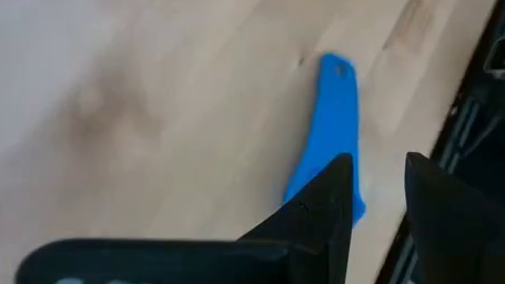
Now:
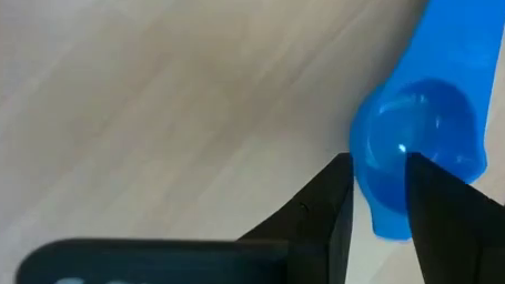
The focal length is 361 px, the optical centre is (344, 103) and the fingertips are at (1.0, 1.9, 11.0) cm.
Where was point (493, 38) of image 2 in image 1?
[350, 139]
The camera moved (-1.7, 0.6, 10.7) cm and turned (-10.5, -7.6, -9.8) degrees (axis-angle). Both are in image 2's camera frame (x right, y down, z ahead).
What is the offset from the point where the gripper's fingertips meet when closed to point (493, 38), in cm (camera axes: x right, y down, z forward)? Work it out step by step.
In image 1: (350, 139)
Lens distortion: small
Without the rotation = (350, 139) rotated by (10.5, 7.6, 9.8) degrees = (398, 78)
Parallax in x = 398 - 493 = -95 px
Pixels from centre = 398 - 344 = 54 px
Depth = (focal length * move right - pixels from centre * move ahead) / parallax = (361 * (-1.7) - 54 * 10.7) / (-95) = (-613.7 - 577.8) / (-95) = -1191.5 / (-95) = 12.5 cm
Right of the camera = (x - centre x) * depth / focal length = (493 - 344) * 12.5 / 361 = 5.2 cm
Down from the camera = (y - centre y) * depth / focal length = (38 - 103) * 12.5 / 361 = -2.3 cm
From the fingertips = (right, down, depth) - fingertips = (5.2, -2.3, 12.5) - (1.0, 1.9, 11.0) = (4.2, -4.2, 1.5) cm
Would the fingertips close on that exact spot? no
